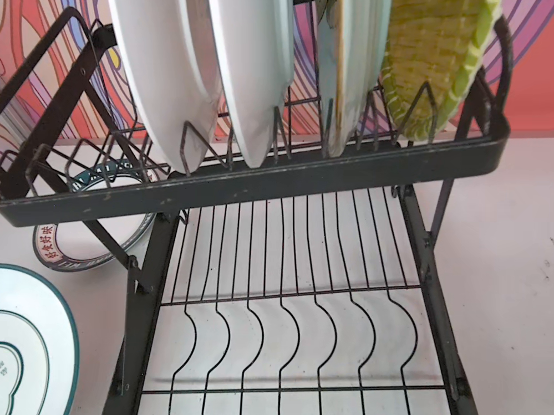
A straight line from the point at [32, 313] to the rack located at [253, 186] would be 0.254 metres long.
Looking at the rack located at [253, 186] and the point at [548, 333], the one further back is the point at [548, 333].
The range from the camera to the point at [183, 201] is 0.190 metres.
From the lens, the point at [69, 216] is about 0.198 metres away.
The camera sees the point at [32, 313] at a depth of 0.303 metres.
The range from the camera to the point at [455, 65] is 0.168 metres.
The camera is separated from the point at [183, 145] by 0.184 metres.
